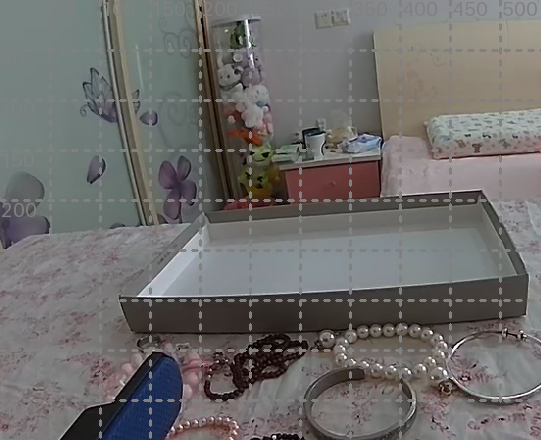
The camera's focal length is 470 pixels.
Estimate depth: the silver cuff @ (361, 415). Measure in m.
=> about 0.25 meters
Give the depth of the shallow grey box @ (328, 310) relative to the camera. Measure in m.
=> about 0.33 meters
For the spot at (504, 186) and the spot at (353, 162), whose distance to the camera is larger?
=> the spot at (353, 162)
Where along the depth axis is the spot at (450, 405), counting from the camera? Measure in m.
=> about 0.24 meters
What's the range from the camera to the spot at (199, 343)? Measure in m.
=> about 0.36 meters
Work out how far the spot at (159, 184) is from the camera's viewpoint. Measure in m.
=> about 1.94 meters
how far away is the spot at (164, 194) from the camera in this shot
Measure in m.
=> about 1.97 meters
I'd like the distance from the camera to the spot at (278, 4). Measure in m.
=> about 2.27 meters
